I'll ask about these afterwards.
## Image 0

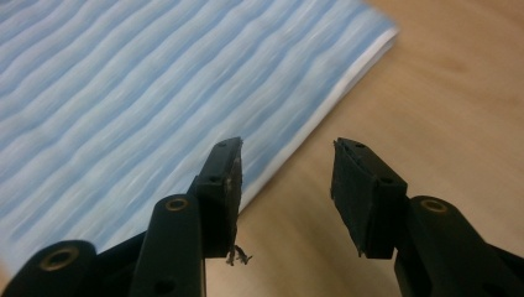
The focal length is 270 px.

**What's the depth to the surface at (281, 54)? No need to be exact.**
~183 millimeters

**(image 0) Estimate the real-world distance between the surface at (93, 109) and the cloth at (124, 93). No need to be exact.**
~23 millimeters

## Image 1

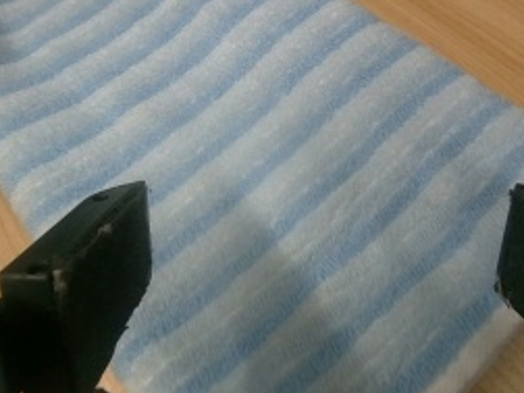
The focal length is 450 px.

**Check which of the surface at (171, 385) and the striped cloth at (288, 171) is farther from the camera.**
The striped cloth at (288, 171)

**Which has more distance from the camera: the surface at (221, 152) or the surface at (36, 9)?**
The surface at (36, 9)

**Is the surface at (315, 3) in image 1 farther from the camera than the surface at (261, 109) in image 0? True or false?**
True

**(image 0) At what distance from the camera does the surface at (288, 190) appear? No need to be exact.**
~152 millimeters

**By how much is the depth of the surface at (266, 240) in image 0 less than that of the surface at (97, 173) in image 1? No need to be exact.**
28 millimeters

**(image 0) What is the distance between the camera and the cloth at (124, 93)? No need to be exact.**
~183 millimeters

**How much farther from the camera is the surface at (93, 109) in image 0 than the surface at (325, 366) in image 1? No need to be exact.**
46 millimeters

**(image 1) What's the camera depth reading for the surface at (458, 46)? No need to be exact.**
~177 millimeters

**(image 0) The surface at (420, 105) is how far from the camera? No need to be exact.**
~163 millimeters

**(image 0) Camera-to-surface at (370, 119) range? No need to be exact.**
~163 millimeters

